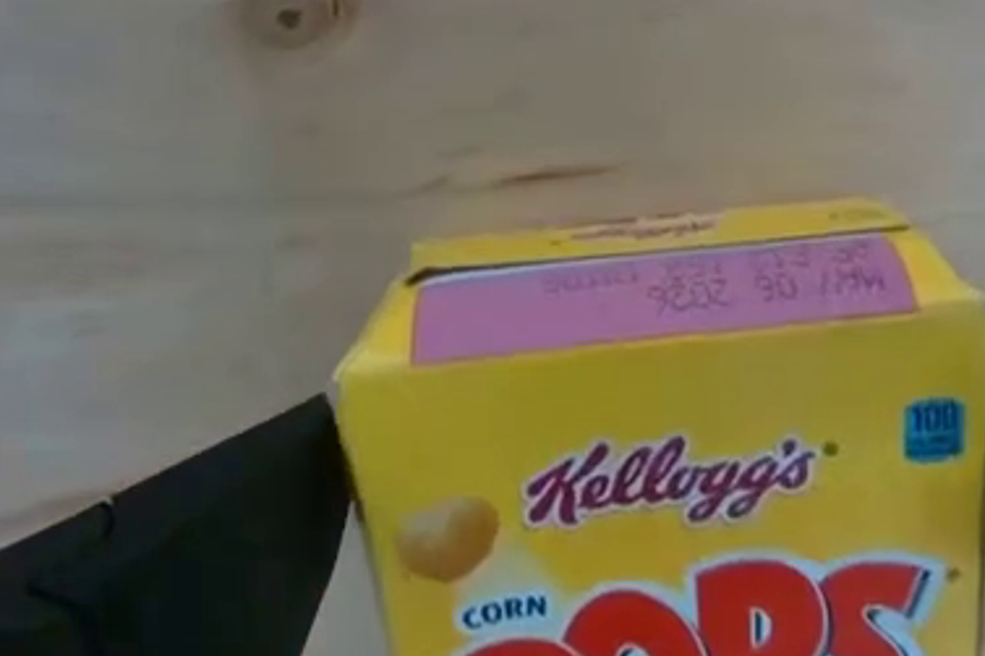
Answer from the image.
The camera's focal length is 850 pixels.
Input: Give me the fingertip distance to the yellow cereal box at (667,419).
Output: 16 mm.
